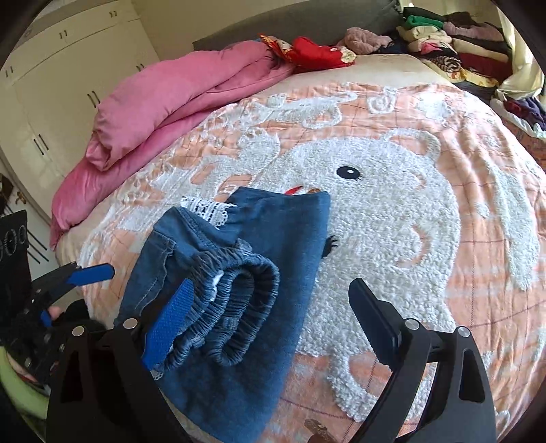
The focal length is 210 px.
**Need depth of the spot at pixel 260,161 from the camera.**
From the viewpoint of this photo, the spot at pixel 260,161 is 30.9 cm away.

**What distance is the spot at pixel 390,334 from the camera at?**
From the viewpoint of this photo, the spot at pixel 390,334 is 6.3 cm away.

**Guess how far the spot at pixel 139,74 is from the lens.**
Along the camera's viewing axis, the spot at pixel 139,74 is 41.9 cm out.

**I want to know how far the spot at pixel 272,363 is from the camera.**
The distance from the camera to the spot at pixel 272,363 is 12.6 cm.

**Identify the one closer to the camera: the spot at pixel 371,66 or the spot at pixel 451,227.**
In this photo, of the spot at pixel 371,66 and the spot at pixel 451,227, the one closer to the camera is the spot at pixel 451,227.

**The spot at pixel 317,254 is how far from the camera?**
Seen from the camera, the spot at pixel 317,254 lies at a depth of 16.6 cm.

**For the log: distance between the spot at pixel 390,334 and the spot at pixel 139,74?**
The vector from the spot at pixel 390,334 to the spot at pixel 139,74 has a length of 76.1 cm.

